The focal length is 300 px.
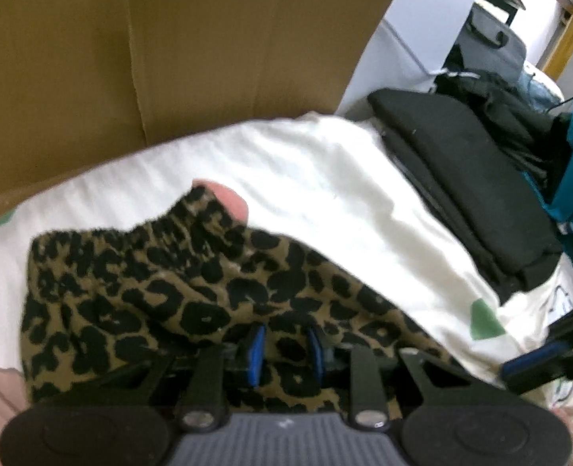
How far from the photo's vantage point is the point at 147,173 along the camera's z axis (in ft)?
0.76

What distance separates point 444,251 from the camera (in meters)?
0.23

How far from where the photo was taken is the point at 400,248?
0.23 m

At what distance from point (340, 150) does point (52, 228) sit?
0.27 meters

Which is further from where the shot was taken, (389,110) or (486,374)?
(389,110)

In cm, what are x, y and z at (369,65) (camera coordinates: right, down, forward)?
(10.3, -21.5, 32.2)

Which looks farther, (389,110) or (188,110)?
(389,110)

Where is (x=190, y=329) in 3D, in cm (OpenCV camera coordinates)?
(-4.8, 4.7, 13.6)

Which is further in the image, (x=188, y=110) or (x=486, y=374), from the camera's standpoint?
(x=188, y=110)

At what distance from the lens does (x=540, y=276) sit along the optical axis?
249 millimetres

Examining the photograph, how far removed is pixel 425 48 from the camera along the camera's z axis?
317 millimetres

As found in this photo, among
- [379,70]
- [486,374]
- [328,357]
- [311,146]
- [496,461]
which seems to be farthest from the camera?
[379,70]

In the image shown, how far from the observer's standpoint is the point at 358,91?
35.5 centimetres

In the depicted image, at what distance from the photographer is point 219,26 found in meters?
0.19

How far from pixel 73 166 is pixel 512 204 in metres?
0.49

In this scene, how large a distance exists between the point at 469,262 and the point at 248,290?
0.649 ft

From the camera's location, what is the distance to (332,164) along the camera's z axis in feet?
0.88

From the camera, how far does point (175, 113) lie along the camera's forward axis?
9.88 inches

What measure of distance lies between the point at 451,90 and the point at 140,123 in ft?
1.46

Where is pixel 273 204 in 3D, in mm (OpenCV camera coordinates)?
(-10, -22, 230)

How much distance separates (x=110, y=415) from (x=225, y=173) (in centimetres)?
21.1

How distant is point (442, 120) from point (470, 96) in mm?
134

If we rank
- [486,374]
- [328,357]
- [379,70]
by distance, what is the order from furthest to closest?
[379,70]
[486,374]
[328,357]
